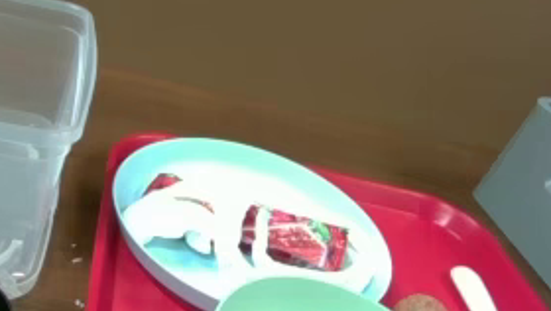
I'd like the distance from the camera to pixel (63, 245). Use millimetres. Its depth is about 359 millimetres.
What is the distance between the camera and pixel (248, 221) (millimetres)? 430 millimetres from the camera.
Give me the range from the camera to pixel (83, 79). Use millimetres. It's about 319 millimetres away.
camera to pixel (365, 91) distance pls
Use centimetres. 67.2 centimetres from the camera.
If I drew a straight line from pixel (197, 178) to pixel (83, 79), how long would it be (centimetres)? Best guess: 16.1 centimetres.
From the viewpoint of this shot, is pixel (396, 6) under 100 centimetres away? Yes
